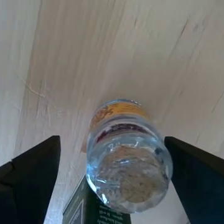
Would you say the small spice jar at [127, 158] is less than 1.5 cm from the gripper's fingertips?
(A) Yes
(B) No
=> (B)
